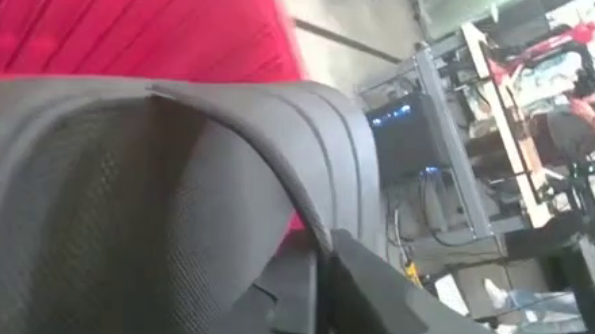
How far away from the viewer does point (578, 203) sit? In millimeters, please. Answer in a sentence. The camera is separated from point (578, 203) by 2947 mm.
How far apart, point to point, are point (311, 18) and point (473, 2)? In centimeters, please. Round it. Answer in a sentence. Going straight from point (311, 18) to point (473, 2) covers 189 cm.
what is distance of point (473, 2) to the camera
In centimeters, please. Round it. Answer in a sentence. Seen from the camera, point (473, 2) lies at a depth of 430 cm.
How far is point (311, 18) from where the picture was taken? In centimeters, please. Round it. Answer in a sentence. From where the picture was taken, point (311, 18) is about 336 cm away.
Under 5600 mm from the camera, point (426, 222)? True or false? True
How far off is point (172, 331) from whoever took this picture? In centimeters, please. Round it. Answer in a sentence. Relative to the camera, point (172, 331) sits at a depth of 12 cm.
